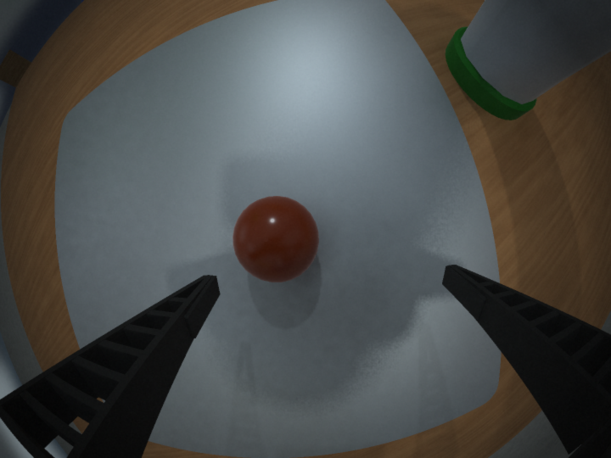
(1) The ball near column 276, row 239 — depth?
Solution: About 0.097 metres.
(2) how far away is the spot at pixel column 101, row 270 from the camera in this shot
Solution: About 0.150 metres.
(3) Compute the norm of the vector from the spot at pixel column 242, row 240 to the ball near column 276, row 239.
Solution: About 0.016 metres.
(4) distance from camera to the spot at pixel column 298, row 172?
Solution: About 0.140 metres.
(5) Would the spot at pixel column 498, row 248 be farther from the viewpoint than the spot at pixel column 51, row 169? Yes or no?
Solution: No.
